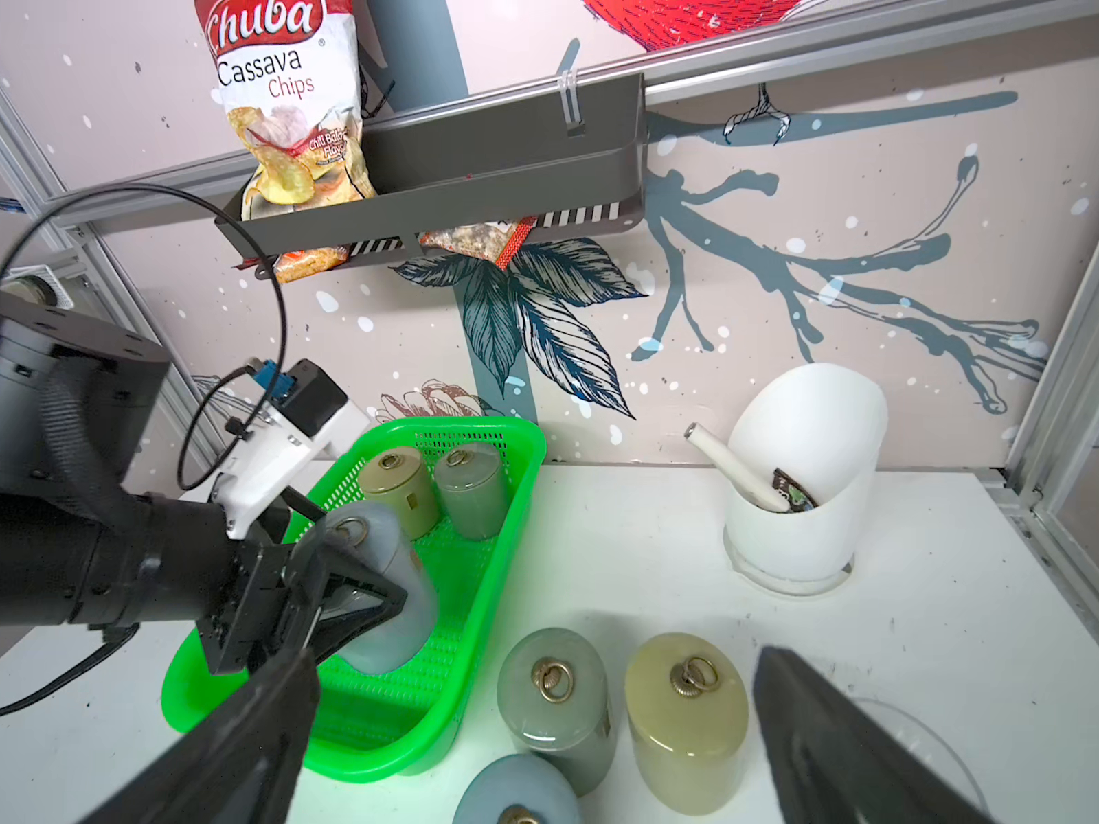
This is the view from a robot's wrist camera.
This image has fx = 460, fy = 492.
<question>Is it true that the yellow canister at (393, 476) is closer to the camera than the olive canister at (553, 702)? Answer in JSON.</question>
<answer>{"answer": "no"}</answer>
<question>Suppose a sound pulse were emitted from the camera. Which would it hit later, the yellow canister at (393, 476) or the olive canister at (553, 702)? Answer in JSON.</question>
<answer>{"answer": "the yellow canister"}</answer>
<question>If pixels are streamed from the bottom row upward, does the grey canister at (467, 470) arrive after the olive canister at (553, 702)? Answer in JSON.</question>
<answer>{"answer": "yes"}</answer>
